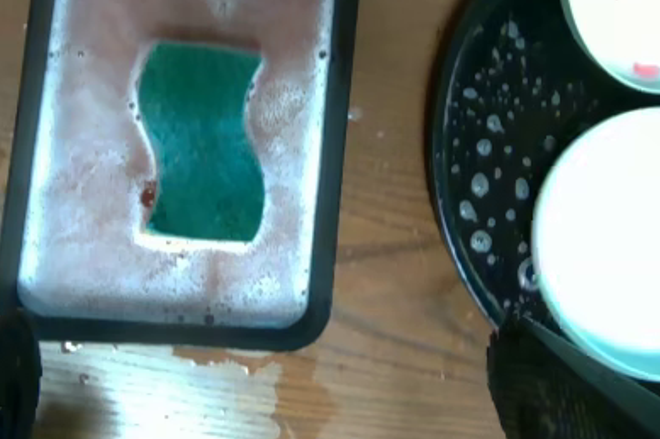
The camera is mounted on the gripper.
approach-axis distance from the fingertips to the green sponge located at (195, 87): 250 mm
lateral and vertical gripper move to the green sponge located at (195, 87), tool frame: 42 mm to the left and 45 mm down
